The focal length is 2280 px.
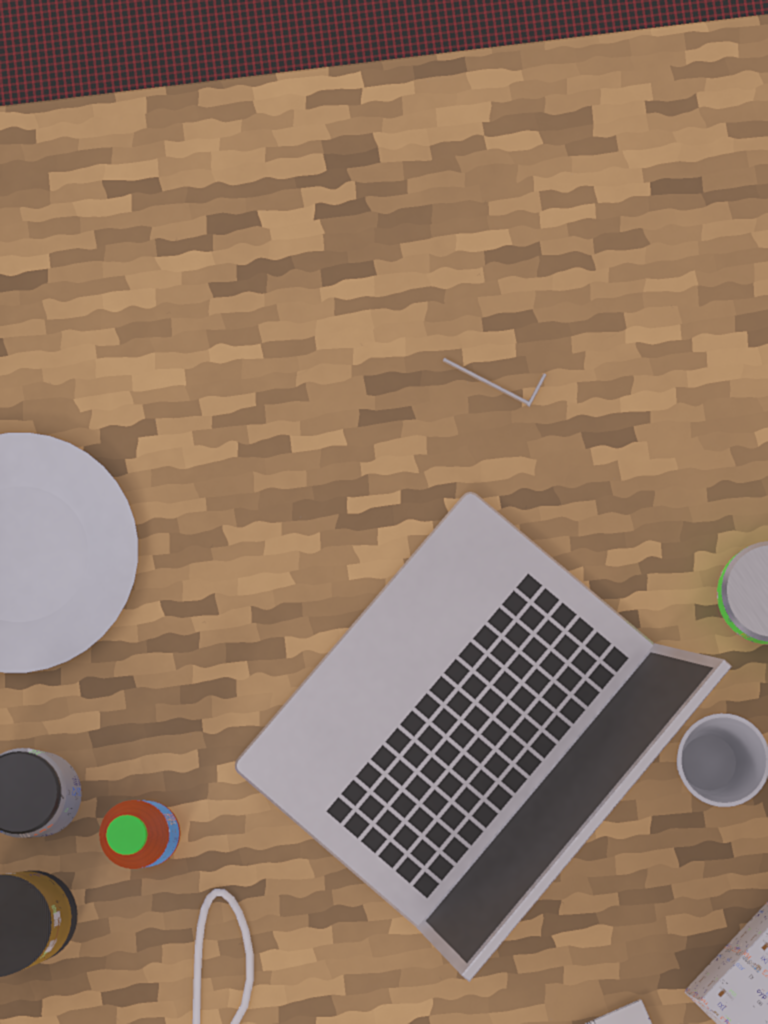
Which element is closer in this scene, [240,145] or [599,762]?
[599,762]

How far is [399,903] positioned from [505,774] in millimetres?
139

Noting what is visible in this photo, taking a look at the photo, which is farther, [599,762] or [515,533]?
[515,533]

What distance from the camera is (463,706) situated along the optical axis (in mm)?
1920

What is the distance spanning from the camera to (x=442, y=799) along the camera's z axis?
191.0cm

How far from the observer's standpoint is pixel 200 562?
1.950m

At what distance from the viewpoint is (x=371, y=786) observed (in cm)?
191.1

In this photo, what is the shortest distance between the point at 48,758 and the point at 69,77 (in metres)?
1.221

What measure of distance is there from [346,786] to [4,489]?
0.387 m

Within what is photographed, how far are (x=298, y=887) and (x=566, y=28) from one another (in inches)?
51.59

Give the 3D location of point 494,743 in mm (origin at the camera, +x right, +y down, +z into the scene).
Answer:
(93, 194, 1916)

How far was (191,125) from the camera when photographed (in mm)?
2001

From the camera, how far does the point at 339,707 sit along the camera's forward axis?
6.303 ft

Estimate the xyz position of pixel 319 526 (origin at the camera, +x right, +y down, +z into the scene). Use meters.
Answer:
(-0.055, 0.012, 1.954)

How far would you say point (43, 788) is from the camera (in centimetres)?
180.7

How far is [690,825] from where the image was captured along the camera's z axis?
6.298 feet

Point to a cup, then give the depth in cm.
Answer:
(723, 760), 192.3 cm

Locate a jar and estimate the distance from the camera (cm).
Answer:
(36, 793), 180.7 cm

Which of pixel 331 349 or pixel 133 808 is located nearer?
pixel 133 808
